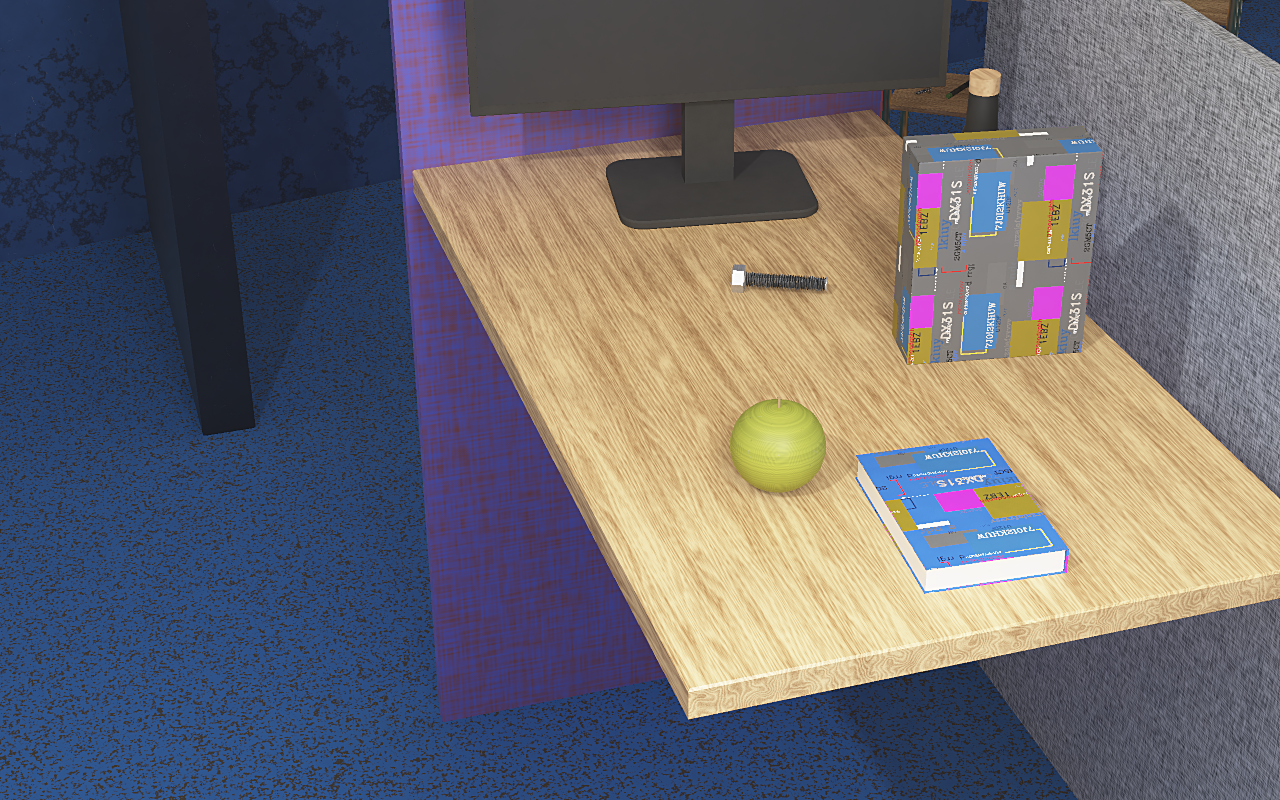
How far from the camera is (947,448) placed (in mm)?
1867

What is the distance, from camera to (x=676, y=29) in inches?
89.80

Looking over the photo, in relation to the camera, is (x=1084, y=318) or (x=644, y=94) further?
(x=644, y=94)

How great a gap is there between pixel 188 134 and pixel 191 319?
0.314 m

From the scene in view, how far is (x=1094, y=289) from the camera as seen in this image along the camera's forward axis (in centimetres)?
244.2

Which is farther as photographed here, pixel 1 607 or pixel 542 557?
pixel 1 607

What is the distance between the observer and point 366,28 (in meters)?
4.180

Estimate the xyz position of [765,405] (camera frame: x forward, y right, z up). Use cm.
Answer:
(183.3, 10.8, -0.5)

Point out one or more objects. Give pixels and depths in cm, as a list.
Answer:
- book [960, 515]: 177.5 cm
- bolt [773, 280]: 216.7 cm

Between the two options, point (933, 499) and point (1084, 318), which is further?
point (1084, 318)

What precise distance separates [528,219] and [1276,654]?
2.989 feet

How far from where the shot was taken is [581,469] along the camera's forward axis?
1.888 meters

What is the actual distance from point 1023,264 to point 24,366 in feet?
7.279

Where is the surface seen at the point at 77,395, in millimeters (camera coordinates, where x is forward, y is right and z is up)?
(3612, -953, 8)

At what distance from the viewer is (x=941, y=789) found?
2.724 metres

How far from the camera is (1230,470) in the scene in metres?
1.876

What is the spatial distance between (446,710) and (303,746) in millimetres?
193

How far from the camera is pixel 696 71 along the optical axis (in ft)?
7.573
